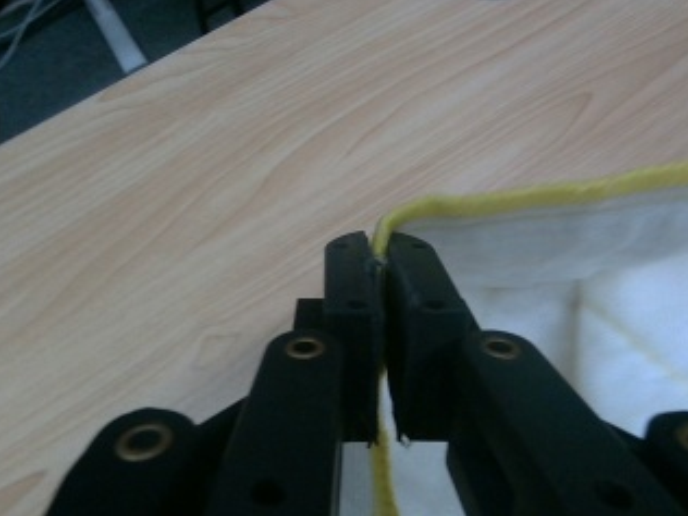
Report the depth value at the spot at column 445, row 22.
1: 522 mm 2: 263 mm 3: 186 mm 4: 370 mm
2: 263 mm
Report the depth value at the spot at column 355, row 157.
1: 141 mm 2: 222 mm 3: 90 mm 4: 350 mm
2: 222 mm
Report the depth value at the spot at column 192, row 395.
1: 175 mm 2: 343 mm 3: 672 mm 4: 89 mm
1: 175 mm
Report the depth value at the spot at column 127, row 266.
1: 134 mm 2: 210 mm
2: 210 mm
